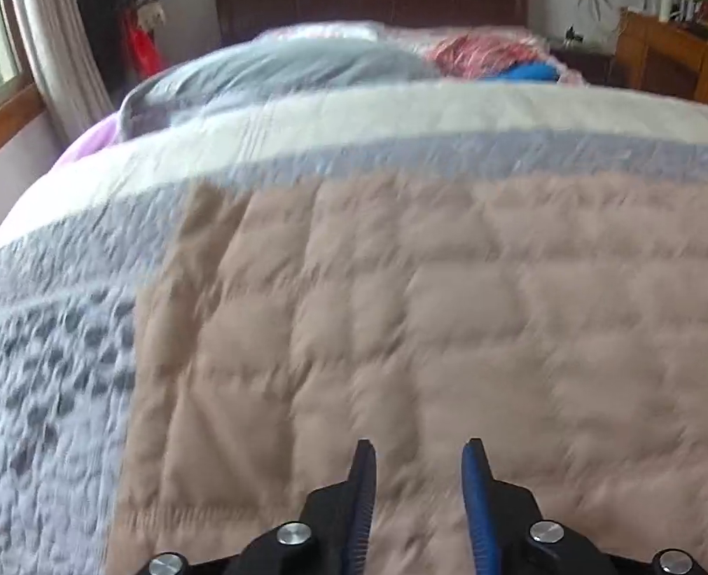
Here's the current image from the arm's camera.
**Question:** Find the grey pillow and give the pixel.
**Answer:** 293,68

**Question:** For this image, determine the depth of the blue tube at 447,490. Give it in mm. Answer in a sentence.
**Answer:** I can't see the blue tube here.

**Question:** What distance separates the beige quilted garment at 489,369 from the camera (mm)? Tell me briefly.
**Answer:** Around 193 mm.

